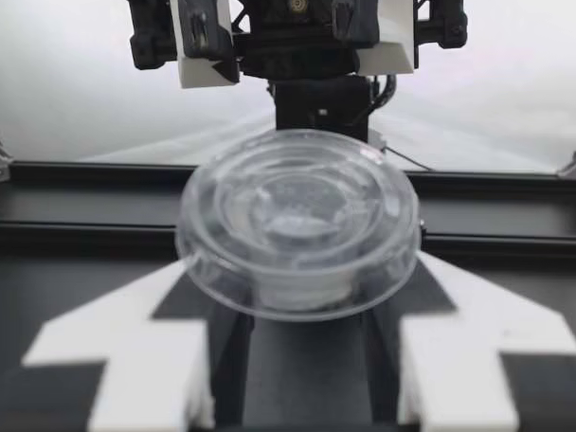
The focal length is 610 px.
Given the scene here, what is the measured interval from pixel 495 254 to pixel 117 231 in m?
0.364

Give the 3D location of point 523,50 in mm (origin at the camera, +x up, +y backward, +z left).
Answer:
(209, -749, -297)

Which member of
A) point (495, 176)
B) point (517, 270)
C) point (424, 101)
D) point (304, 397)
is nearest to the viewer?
point (304, 397)

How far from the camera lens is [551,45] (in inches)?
28.83

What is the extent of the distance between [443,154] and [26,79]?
56.8 cm

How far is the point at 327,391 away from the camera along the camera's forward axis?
40.2 centimetres

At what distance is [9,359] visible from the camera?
440mm

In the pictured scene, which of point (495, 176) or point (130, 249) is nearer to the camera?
point (130, 249)

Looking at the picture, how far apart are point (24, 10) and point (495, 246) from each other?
2.007ft

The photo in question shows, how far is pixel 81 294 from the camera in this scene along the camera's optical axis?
0.518 metres

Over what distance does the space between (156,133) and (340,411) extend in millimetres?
586

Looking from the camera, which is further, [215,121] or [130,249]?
[215,121]

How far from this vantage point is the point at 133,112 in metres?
0.843

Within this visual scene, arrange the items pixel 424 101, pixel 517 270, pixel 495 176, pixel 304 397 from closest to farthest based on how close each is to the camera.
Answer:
pixel 304 397, pixel 517 270, pixel 495 176, pixel 424 101

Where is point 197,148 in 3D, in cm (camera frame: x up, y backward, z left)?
(10.1, -90.3, 13.4)

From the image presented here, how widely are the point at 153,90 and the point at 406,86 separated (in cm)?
35.3

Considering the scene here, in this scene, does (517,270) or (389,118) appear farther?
(389,118)

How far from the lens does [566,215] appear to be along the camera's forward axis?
2.102 ft

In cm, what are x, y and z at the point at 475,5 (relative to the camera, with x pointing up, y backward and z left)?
(26.5, -74.6, -23.4)

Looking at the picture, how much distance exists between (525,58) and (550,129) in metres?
0.100

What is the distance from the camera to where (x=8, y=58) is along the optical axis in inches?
29.83

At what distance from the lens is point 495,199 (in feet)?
2.250

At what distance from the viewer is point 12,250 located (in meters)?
0.593
